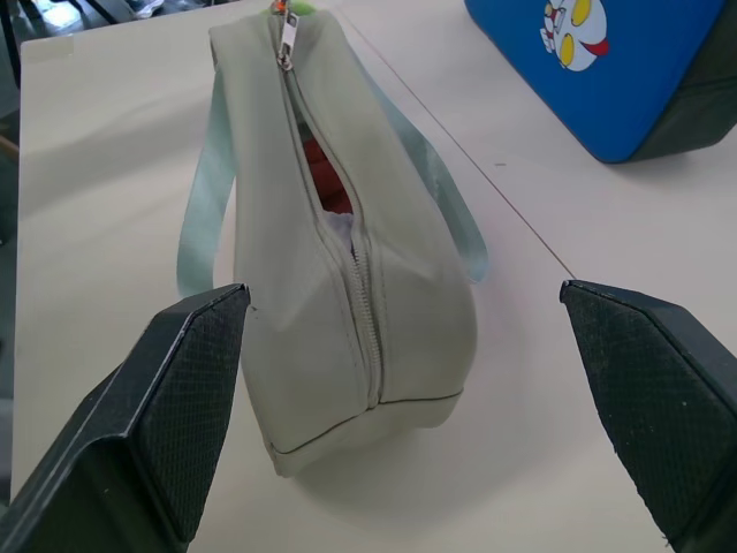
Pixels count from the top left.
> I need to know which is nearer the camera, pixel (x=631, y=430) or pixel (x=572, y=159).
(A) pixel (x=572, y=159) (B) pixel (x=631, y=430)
(B) pixel (x=631, y=430)
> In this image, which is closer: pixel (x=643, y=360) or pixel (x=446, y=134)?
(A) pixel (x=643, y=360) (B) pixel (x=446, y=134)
(A) pixel (x=643, y=360)
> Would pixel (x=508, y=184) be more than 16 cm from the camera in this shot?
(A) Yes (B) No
(A) Yes
